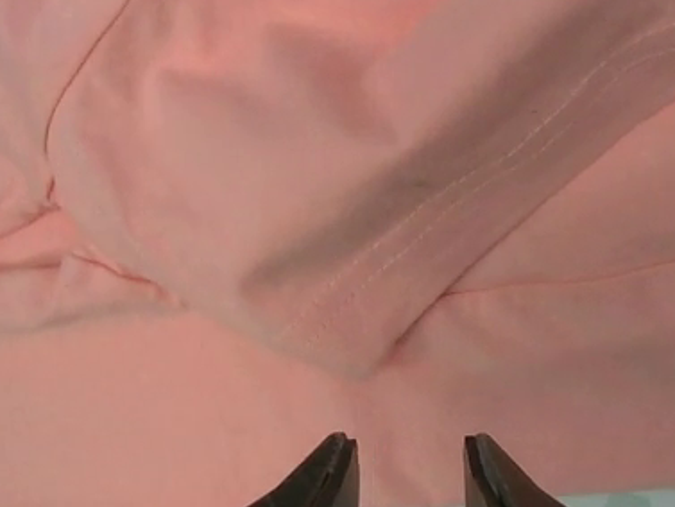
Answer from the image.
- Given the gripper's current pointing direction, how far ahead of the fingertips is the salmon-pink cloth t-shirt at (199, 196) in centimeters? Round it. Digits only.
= 9
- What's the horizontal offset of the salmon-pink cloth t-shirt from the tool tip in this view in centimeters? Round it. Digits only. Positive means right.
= -6
